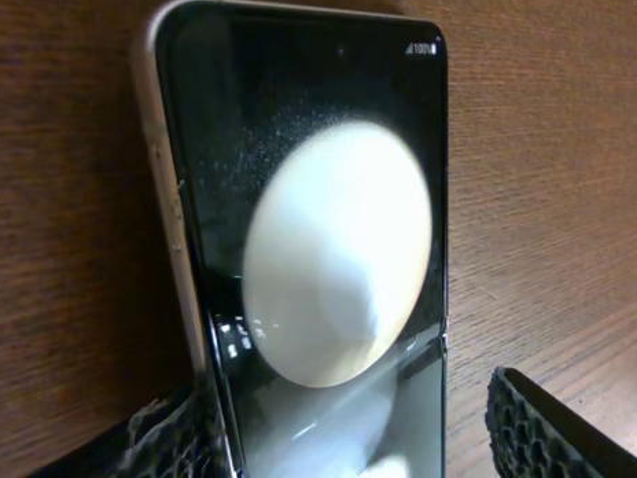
> Distance and direction, both horizontal and vertical, from the gripper's aim to the phone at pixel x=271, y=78? (in cm)
1.5 cm to the left and 6.2 cm up.
> How much farther forward along the approach axis is the phone than the fingertips? (in cm)
0.8 cm.
